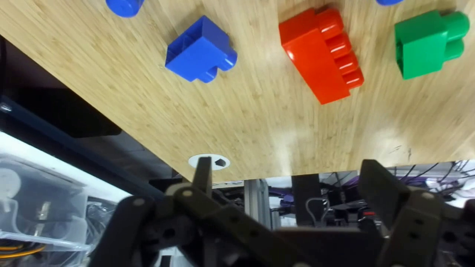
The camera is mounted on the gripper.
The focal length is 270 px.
Q1. To push the green brick located at (431, 33) closer to the blue block located at (200, 52), which way in the camera image should the gripper shove it, left or right?
A1. left

Q2. To move the green brick located at (431, 33) to the centre of the picture, should it be slid left or right?
A2. left

